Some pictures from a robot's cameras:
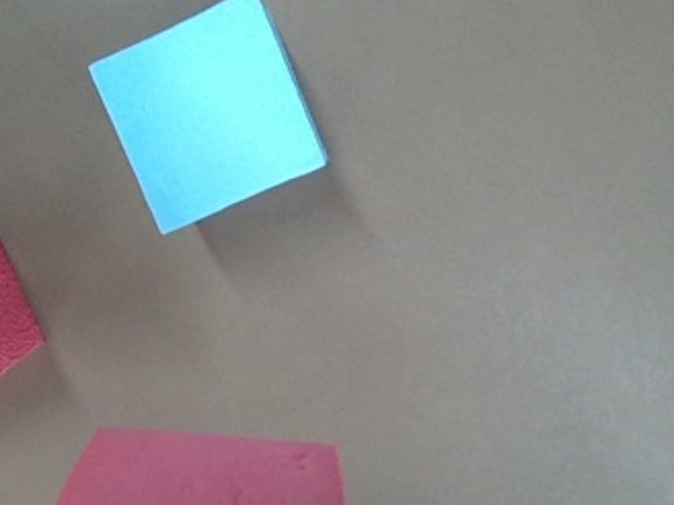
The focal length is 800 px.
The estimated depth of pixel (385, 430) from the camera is 336mm.
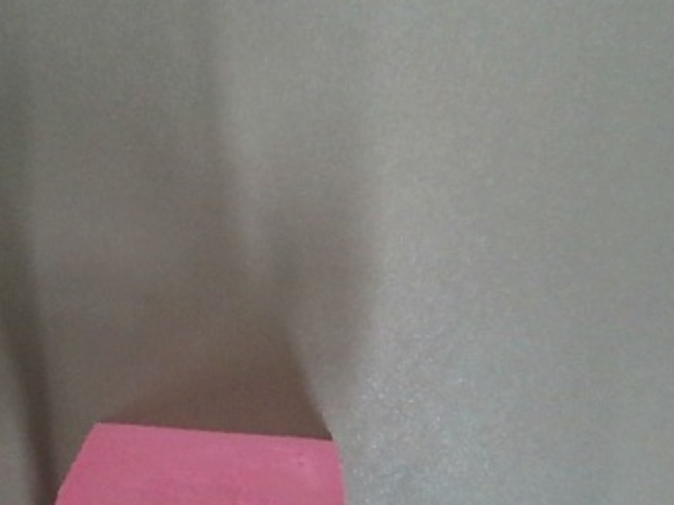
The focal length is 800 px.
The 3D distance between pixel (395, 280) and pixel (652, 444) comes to 77mm.
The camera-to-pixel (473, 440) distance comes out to 197mm.
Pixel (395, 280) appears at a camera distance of 190mm.
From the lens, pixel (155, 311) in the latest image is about 185mm away.
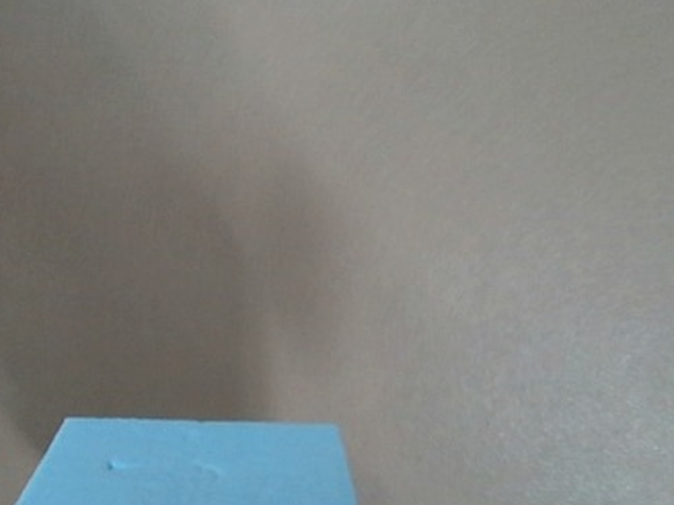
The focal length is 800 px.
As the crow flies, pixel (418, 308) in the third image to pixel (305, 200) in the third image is 42mm.
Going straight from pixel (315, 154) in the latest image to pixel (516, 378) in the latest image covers 81mm.
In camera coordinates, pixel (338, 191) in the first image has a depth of 322mm.
